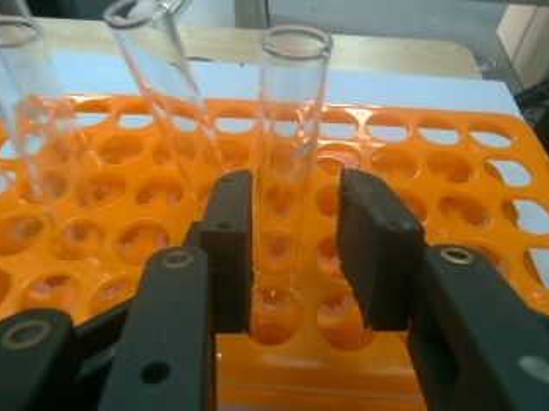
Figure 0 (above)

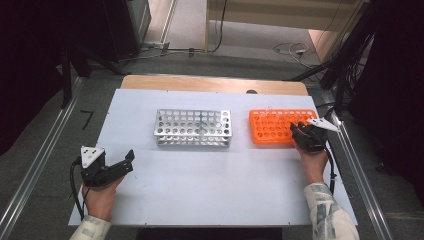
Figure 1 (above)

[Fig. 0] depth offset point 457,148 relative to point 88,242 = 3.2 cm
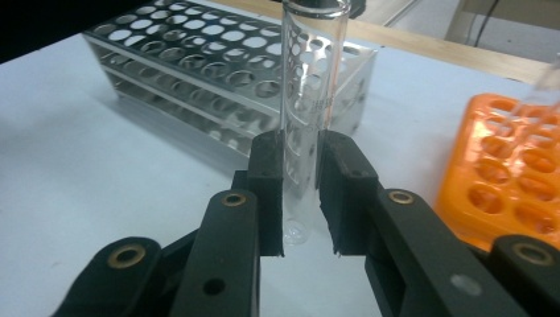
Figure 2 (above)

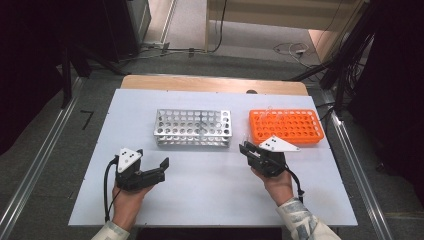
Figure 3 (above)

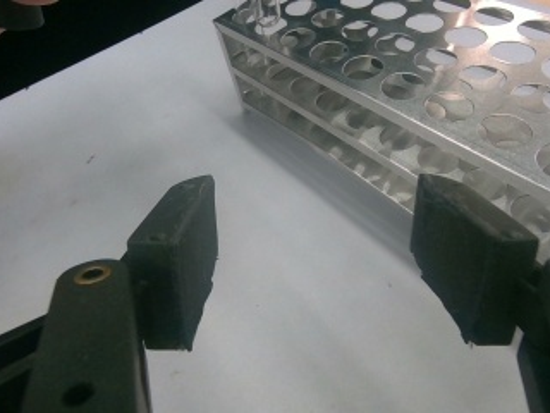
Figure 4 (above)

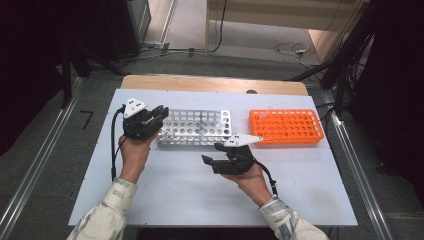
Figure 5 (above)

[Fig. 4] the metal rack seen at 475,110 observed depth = 14.4 cm
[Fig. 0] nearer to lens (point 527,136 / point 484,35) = point 527,136
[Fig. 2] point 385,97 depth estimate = 29.7 cm
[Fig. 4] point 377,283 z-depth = 18.7 cm
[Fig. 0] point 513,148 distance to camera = 15.9 cm
